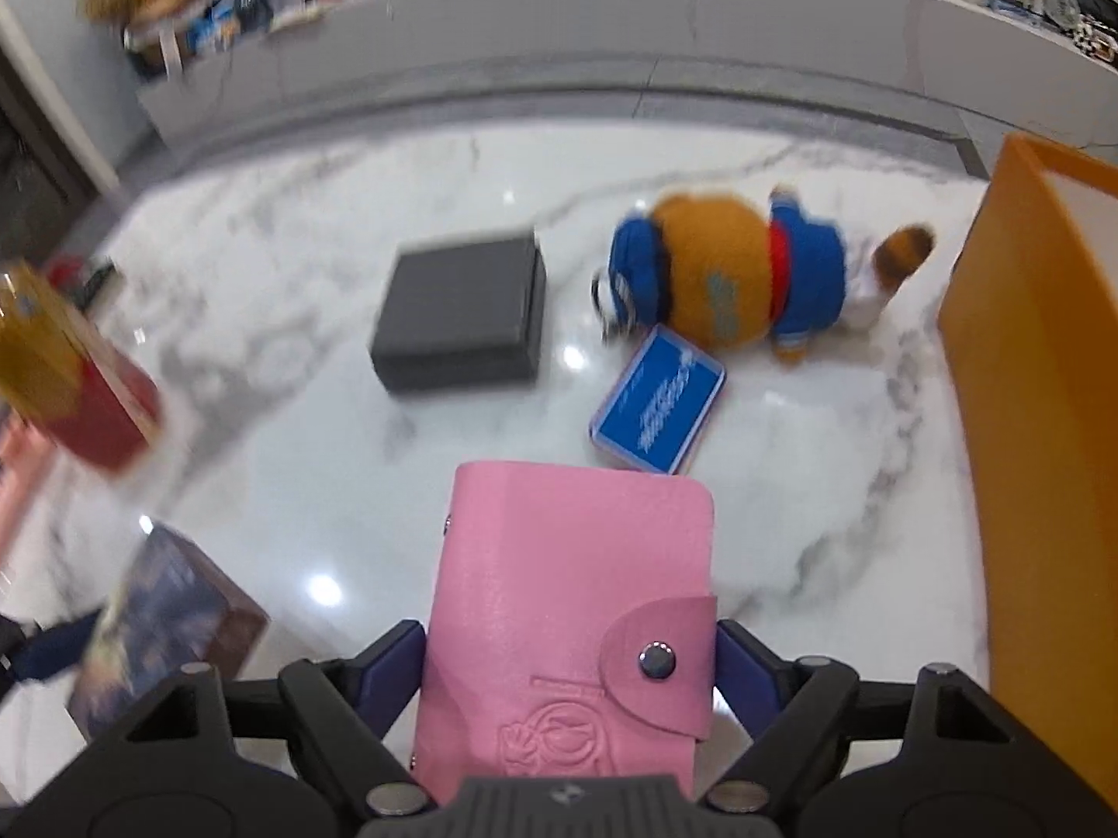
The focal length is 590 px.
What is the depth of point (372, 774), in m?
0.062
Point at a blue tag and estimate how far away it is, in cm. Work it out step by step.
Pixel: (658, 401)
Endpoints: (619, 380), (700, 429)
Span in pixels = sqrt((700 - 619)^2 + (429 - 380)^2) = 95 px
True span ≈ 3.8 cm
Depth = focal length * true span / span in pixels = 590 * 3.8 / 95 = 23.6 cm
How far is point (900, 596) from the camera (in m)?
0.193
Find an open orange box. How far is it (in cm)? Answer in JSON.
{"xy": [1069, 451], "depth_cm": 13.1}
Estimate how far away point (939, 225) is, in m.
0.272
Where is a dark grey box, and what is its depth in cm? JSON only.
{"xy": [464, 320], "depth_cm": 24.0}
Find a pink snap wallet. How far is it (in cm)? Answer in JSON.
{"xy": [572, 607], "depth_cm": 12.4}
